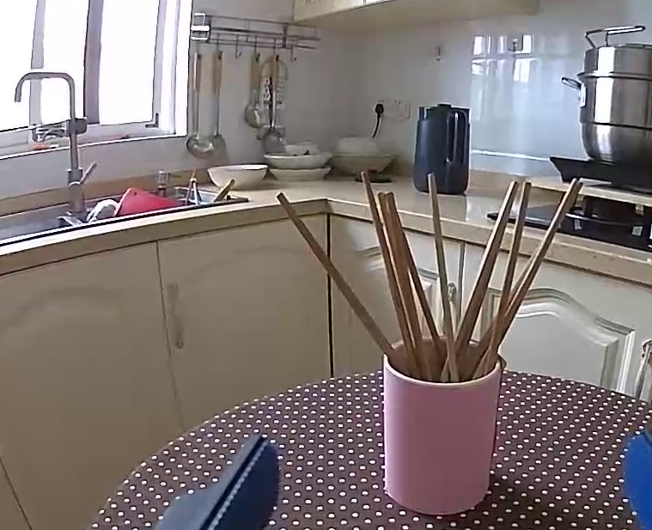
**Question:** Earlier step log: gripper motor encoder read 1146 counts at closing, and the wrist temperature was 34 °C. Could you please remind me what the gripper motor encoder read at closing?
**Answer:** The gripper motor encoder read 1146 counts at closing.

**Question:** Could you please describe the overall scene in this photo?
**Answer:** This is a kitchen with cream cabinets, a sink beneath a window and a stove on the right. In the foreground, a pink cup full of wooden chopsticks stands on a round table with a dark, white-dotted covering. Bowls, a dark jug and hanging utensils can be seen along the counter and wall behind it.

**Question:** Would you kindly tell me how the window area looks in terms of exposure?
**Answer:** The window is very bright and looks overexposed, so little can be seen outside.

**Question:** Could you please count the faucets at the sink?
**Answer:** There is one faucet at the sink.

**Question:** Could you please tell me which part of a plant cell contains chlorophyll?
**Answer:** Chlorophyll is found in the chloroplasts.

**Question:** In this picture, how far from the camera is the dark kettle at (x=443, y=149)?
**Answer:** 51.3 inches.

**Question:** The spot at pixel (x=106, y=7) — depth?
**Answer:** 55.9 inches.

